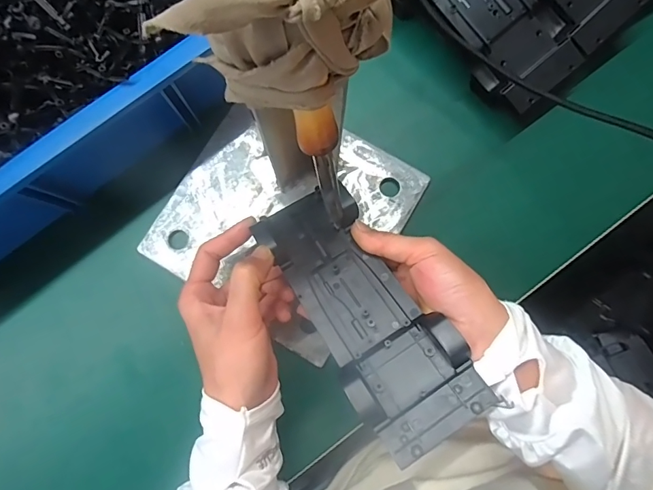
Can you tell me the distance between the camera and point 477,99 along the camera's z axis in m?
0.401

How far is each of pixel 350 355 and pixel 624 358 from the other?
0.697 metres

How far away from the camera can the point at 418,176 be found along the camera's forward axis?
1.284 ft

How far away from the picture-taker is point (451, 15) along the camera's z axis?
1.168 feet

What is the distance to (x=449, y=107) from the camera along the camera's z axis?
40.7 cm

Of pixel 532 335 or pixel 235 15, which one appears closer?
pixel 235 15

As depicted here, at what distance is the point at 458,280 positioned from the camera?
285 millimetres

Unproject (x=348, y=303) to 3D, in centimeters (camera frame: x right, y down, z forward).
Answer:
(1.5, 4.1, 30.8)

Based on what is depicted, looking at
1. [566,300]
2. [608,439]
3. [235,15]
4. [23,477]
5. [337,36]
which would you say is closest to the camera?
[235,15]

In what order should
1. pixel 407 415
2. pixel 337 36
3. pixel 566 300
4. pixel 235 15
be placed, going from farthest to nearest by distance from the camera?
pixel 566 300
pixel 407 415
pixel 337 36
pixel 235 15

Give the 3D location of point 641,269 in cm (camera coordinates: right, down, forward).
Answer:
(56.0, 4.0, 79.3)

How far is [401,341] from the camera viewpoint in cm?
28.8

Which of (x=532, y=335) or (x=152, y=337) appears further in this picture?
(x=152, y=337)

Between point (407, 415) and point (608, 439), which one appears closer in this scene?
point (407, 415)

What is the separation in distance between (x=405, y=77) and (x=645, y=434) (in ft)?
1.109

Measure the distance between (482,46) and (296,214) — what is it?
21.3 centimetres

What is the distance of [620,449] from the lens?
305 millimetres

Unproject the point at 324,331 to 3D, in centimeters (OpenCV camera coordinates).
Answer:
(-0.2, 5.9, 30.1)

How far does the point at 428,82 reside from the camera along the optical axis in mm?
407

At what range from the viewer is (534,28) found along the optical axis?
1.195 ft

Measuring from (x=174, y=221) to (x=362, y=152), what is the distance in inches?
7.29

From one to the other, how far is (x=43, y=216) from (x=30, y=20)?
0.491 ft

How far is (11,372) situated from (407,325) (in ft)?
1.128
